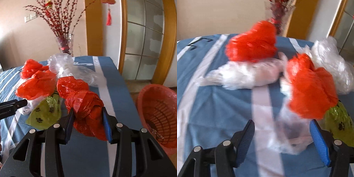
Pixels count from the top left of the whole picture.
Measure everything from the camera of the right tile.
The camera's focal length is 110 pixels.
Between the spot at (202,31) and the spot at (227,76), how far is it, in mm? 779 mm
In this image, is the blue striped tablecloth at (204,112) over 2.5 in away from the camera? Yes
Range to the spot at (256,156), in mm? 107 mm
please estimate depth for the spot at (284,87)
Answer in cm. 16.4 cm
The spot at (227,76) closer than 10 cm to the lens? No
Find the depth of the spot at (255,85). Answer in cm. 17.2 cm
